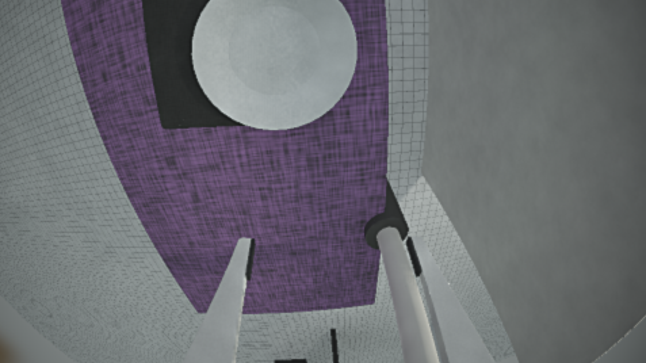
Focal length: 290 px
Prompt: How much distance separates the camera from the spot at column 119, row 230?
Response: 1.351 m

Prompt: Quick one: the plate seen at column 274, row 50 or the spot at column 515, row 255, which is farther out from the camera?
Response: the spot at column 515, row 255

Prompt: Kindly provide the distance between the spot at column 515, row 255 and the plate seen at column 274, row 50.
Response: 0.699 m

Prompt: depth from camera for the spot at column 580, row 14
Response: 0.294 m

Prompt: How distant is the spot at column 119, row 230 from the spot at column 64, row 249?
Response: 0.706 m

